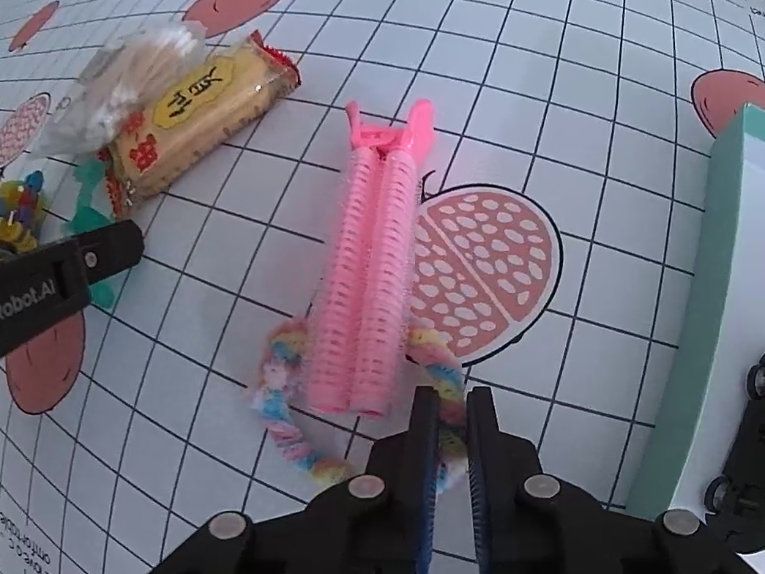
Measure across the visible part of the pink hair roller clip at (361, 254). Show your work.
Physical size: about 2.7 cm
Edges: (331, 249), (413, 264)
Apparent size = sqrt((413 - 331)^2 + (264 - 249)^2) = 83 px
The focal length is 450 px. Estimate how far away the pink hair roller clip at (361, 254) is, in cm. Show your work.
Distance = focal length * physical size / apparent size = 450 * 2.7 / 83 = 14.6 cm
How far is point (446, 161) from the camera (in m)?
0.166
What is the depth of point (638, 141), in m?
0.169
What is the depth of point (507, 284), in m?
0.151
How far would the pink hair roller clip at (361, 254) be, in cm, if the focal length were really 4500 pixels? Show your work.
Distance = focal length * physical size / apparent size = 4500 * 2.7 / 83 = 146.4 cm
